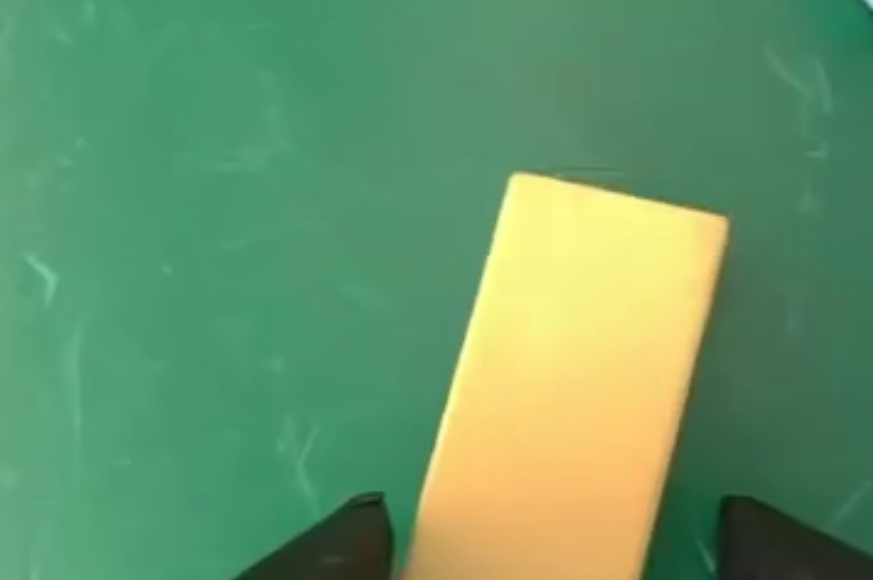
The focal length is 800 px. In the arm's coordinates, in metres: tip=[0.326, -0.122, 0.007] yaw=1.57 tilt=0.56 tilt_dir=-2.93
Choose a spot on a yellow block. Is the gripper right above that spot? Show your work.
Yellow block: pixel (561, 421)
Going straight down, the gripper lands at: (557, 529)
Gap right in the image: about 0.002 m
Gap up in the image: about 0.012 m
Image right, in the arm's axes = (cos(yaw), sin(yaw)) = (cos(1.57), sin(1.57)) = (0.001, 1.000)
Image up, in the arm's axes = (-sin(yaw), cos(yaw)) = (-1.000, 0.001)
Move = gap right * image right + gap up * image up = 0.002 * (0.001, 1.000) + 0.012 * (-1.000, 0.001) = (-0.012, 0.002) m
Target = tip + move = (0.326, -0.122) + (-0.012, 0.002) = (0.314, -0.120) m
Length of the move = sqrt((-0.012)^2 + 0.002^2) = 0.012 m
Lined up (within 0.02 m)? 0.012 < 0.02, so yes
